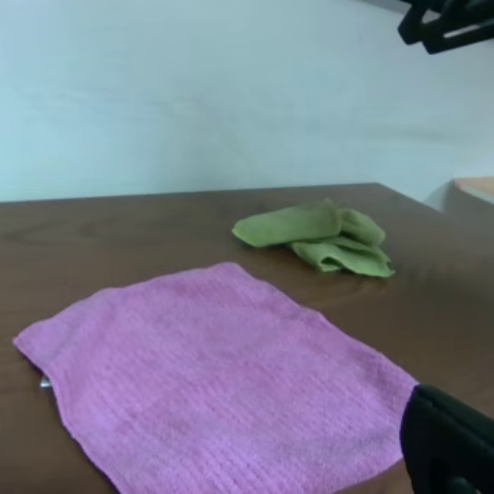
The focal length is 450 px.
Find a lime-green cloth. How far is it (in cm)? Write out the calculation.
Pixel: (332, 235)
Opposite edges: (265, 213), (389, 258)
Apparent size = √((389 - 265)² + (258 - 213)²) = 132 px
Actual size ≈ 20.5 cm
Depth = focal length · actual size / apparent size = 450 · 20.5 / 132 = 69.9 cm
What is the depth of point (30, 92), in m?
0.59
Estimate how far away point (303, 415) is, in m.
0.37
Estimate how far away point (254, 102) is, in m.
0.79
